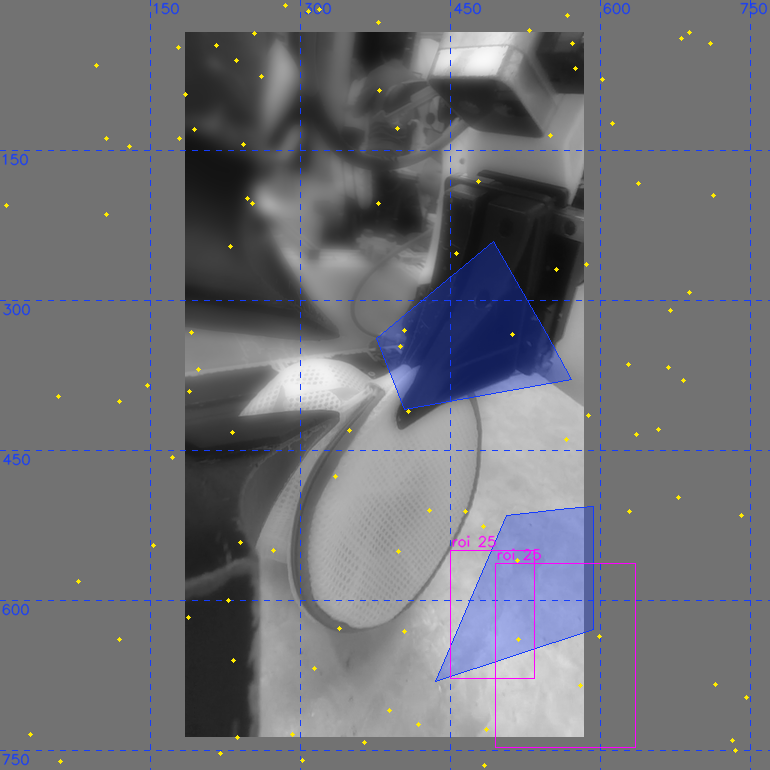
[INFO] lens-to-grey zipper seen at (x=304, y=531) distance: 0.165 m.
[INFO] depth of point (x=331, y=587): 0.182 m.
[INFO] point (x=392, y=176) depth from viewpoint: 2.902 m.
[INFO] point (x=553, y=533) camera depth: 0.379 m.
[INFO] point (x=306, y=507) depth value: 0.163 m.
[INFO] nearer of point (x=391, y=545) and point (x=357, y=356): Point (x=391, y=545).
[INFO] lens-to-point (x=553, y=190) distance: 0.155 m.
